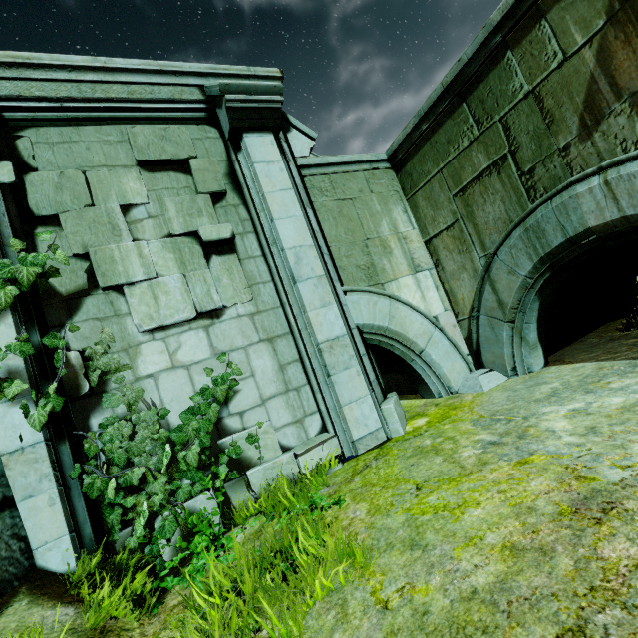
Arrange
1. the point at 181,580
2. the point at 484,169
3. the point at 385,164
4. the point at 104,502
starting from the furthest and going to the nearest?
the point at 385,164
the point at 484,169
the point at 104,502
the point at 181,580

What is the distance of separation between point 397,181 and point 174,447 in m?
6.09

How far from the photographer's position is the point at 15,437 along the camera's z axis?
2.98 metres

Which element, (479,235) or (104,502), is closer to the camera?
(104,502)

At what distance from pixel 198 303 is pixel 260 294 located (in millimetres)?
876

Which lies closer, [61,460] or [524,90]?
[61,460]

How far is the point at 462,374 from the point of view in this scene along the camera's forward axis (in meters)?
5.79

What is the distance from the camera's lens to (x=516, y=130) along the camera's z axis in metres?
4.40

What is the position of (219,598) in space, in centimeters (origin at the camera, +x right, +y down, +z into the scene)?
(-73, 205, 234)

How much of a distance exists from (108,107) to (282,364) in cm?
420

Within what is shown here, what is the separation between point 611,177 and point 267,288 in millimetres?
4327

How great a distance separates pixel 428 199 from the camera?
6.02 metres

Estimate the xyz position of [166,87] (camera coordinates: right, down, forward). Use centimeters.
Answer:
(-218, -333, 458)

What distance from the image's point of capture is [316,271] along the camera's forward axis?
457cm

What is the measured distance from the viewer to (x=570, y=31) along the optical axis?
3.65 metres

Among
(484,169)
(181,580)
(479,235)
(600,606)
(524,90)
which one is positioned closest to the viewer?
(600,606)

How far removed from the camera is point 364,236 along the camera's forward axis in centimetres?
589

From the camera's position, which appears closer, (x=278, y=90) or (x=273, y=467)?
(x=273, y=467)

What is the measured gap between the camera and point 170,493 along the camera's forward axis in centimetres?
360

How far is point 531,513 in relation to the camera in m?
2.15

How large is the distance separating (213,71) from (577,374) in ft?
22.5

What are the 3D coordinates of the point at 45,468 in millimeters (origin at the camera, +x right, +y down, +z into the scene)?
(-2577, 1403, 3004)

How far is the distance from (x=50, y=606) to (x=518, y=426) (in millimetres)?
4547
